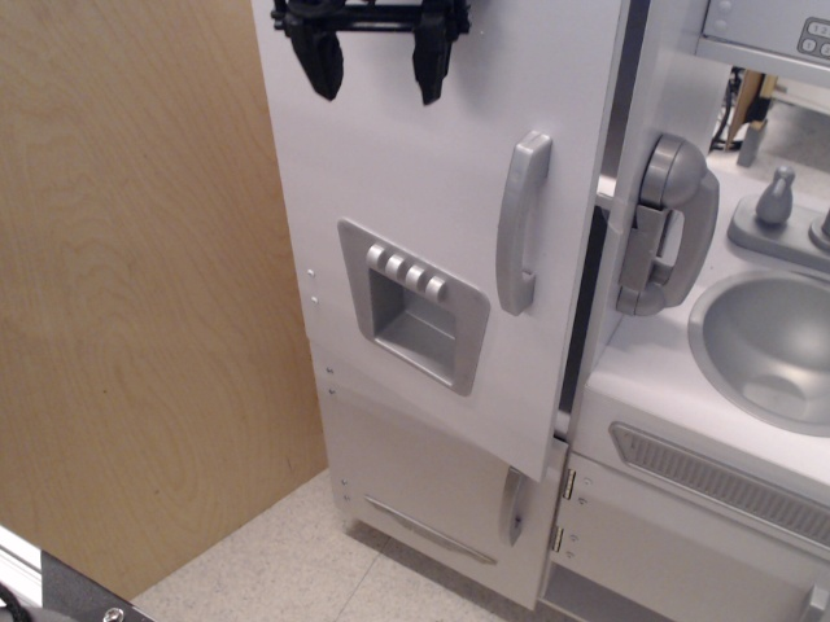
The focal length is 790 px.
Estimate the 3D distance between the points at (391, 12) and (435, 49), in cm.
2.9
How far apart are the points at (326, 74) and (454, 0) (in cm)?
8.0
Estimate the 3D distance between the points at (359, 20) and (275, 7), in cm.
4.5
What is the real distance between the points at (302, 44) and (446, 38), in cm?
7.3
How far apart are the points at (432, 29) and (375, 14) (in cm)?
3.2
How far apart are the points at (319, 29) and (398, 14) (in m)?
0.040
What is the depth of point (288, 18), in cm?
38.7
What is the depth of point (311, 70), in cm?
41.1
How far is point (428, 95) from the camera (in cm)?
41.0
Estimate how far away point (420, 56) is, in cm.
38.9
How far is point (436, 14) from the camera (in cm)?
37.6
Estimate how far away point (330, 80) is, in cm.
42.1
